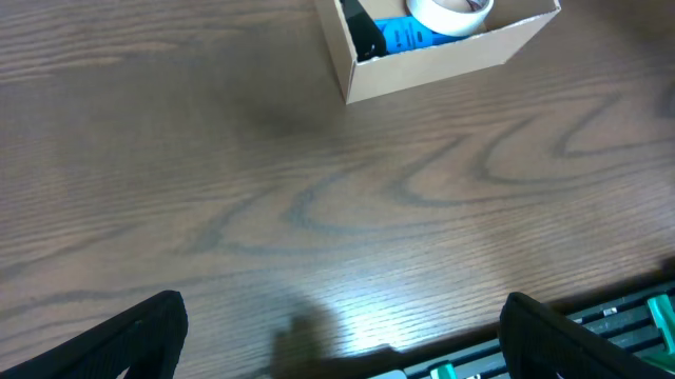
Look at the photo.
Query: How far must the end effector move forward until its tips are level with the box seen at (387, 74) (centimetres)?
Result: Approx. 25.5 cm.
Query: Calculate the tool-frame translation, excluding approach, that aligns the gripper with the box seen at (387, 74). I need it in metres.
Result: Go 0.043 m to the right and 0.030 m up.
